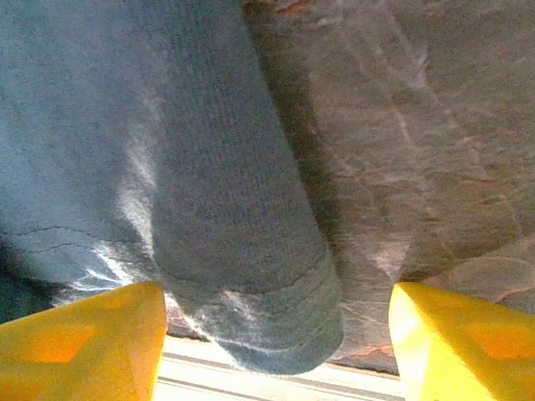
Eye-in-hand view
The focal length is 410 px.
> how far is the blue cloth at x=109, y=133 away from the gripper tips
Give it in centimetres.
roughly 5.3 centimetres
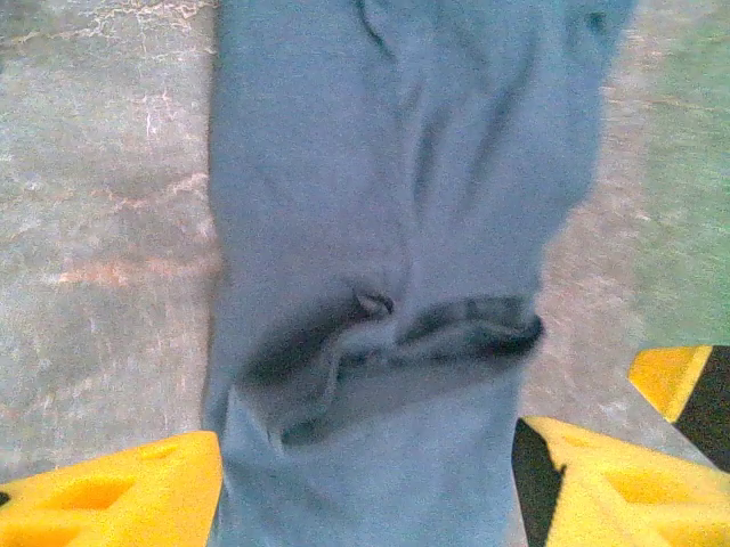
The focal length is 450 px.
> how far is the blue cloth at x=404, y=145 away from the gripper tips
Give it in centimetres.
roughly 18.3 centimetres
